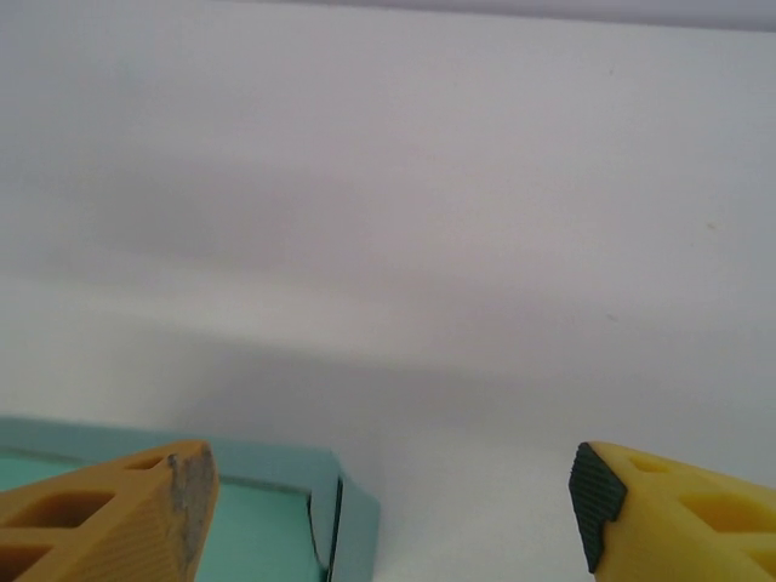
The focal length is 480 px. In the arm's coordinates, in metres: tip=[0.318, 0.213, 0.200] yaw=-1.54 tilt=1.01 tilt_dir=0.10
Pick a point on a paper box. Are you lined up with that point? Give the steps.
Paper box: pixel (280, 511)
Where the gripper would land if it went straight down: (434, 538)
Offset right in the image ≈ -0.085 m
Offset up in the image ≈ 0.015 m
Image right, in the arm's axes = (cos(yaw), sin(yaw)) = (cos(-1.54), sin(-1.54)) = (0.031, -1.000)
Image up, in the arm's axes = (-sin(yaw), cos(yaw)) = (1.000, 0.031)
Move = offset right × image right + offset up × image up = -0.085 × (0.031, -1.000) + 0.015 × (1.000, 0.031) = (0.012, 0.085) m
New position = tip + move = (0.318, 0.213) + (0.012, 0.085) = (0.330, 0.298) m
Distance to move = √(0.012² + 0.085²) = 0.086 m
Lined up (within 0.02 m)? 0.086 ≥ 0.02, so no
